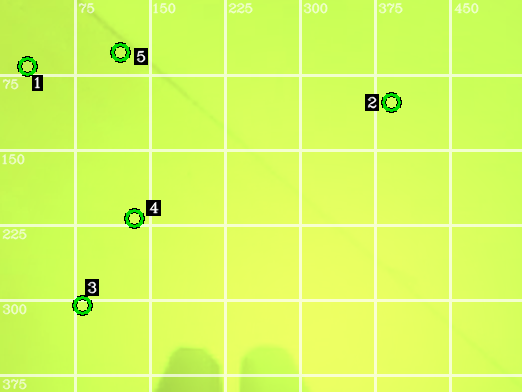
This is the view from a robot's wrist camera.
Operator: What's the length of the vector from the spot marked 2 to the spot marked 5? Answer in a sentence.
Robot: distance from the spot marked 2 to the spot marked 5 is roughly 20.9 centimetres
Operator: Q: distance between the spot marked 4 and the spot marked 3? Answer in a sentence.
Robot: The spot marked 4 and the spot marked 3 sit about 7.2 centimetres from each other.
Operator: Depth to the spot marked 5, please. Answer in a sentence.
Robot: The spot marked 5 lies at roughly 68.0 centimetres from the camera.
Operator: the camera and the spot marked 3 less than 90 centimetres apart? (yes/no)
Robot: Yes
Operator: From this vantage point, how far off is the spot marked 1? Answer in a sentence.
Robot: The spot marked 1 sits 64.3 centimetres from the camera.
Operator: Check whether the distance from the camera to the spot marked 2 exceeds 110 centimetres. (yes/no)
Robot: No
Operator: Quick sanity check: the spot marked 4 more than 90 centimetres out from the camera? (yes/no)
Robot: No
